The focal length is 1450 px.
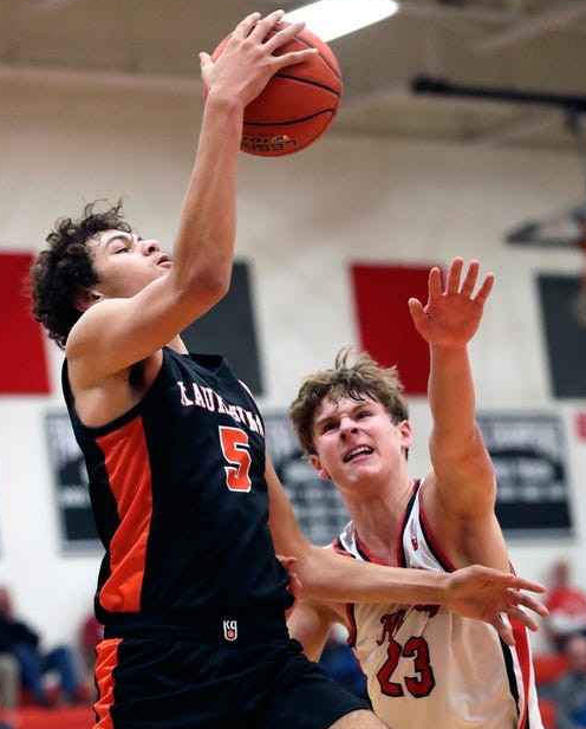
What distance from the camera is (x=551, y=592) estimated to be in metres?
16.4

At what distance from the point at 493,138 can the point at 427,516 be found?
1351 cm

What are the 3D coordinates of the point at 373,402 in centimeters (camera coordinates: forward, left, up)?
(493, -28, -13)

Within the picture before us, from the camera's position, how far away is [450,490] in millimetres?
4489

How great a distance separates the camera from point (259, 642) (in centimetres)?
379

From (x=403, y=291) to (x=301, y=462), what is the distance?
7.90ft

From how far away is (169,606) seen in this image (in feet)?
12.2

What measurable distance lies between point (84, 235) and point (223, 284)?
82 cm

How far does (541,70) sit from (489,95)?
123 inches

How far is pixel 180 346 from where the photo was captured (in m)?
4.32

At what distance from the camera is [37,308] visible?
14.2 feet

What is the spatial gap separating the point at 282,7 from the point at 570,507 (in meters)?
6.71

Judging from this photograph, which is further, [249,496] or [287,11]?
[287,11]

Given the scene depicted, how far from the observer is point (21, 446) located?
46.4 feet

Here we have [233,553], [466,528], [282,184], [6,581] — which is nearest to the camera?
[233,553]

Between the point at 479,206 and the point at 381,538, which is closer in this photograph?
the point at 381,538

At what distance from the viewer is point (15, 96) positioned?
14783 millimetres

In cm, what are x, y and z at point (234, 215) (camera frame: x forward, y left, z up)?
(361, 15, 37)

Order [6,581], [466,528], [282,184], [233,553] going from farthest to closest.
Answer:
[282,184], [6,581], [466,528], [233,553]

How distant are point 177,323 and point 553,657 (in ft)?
42.4

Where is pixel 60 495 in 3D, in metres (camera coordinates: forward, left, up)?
(14.14, 2.27, -1.28)

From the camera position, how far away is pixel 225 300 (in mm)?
15344

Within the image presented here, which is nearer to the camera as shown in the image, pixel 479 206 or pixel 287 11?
pixel 287 11
